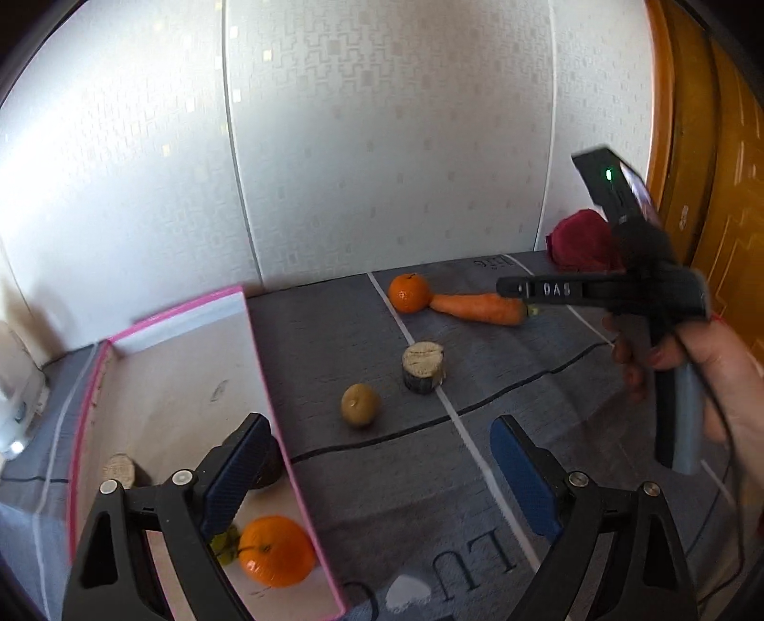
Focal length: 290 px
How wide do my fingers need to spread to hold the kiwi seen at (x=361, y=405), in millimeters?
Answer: In reality, the kiwi seen at (x=361, y=405) is 28 mm wide.
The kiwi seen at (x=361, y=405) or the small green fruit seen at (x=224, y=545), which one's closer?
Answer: Of the kiwi seen at (x=361, y=405) and the small green fruit seen at (x=224, y=545), the one nearer the lens is the small green fruit.
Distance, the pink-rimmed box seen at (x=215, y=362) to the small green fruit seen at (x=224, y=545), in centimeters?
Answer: Between the pink-rimmed box seen at (x=215, y=362) and the small green fruit seen at (x=224, y=545), the distance is 17.0 cm.
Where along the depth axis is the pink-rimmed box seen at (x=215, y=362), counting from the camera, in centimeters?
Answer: The pink-rimmed box seen at (x=215, y=362) appears at a camera distance of 23.7 cm.
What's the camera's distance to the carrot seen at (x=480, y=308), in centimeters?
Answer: The z-distance from the camera to the carrot seen at (x=480, y=308) is 25.8 cm.
